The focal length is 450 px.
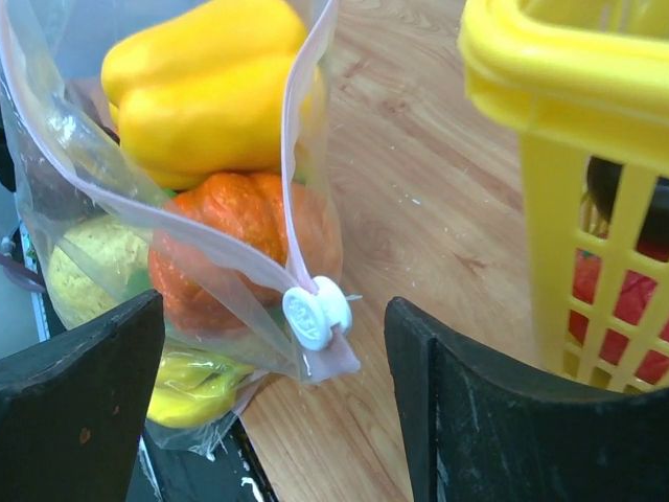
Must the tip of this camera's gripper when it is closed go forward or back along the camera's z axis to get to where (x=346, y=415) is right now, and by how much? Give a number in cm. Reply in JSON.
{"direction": "forward", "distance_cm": 15.3}

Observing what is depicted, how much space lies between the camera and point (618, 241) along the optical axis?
0.140 m

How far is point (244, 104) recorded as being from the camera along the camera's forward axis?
0.517 feet

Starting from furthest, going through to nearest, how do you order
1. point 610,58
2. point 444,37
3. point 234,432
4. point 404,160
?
1. point 444,37
2. point 404,160
3. point 234,432
4. point 610,58

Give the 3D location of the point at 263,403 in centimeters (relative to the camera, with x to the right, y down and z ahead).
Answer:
(-5.1, 10.9, 31.9)

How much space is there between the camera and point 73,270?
203 millimetres

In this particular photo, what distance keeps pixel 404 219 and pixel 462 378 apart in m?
0.302

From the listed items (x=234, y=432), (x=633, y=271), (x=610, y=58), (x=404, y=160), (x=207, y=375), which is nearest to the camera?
(x=610, y=58)

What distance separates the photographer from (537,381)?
8.0 centimetres

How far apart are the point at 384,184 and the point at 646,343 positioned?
25.5 centimetres

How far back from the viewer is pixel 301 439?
0.299 metres

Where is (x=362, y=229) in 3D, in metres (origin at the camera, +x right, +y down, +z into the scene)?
(0.022, -0.018, 0.383)

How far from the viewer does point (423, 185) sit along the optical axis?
15.43 inches

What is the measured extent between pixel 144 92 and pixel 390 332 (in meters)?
0.121

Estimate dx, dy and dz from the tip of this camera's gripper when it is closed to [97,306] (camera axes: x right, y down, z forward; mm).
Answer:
(-94, 10, 59)

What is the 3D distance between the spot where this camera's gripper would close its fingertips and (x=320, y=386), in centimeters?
18.5

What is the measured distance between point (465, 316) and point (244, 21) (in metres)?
0.240

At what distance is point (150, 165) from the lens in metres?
0.165

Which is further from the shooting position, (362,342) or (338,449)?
(362,342)

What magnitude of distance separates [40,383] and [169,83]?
4.72 inches

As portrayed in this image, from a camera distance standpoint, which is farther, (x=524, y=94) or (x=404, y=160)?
(x=404, y=160)

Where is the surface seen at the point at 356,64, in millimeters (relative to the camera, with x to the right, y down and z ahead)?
(25, -212, 513)

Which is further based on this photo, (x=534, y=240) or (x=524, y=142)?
(x=534, y=240)

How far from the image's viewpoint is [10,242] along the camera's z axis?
0.487 meters

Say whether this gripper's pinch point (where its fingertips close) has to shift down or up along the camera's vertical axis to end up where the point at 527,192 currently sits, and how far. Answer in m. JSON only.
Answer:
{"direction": "up", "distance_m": 0.036}

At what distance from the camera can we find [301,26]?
0.167m

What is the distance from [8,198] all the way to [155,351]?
1.835 ft
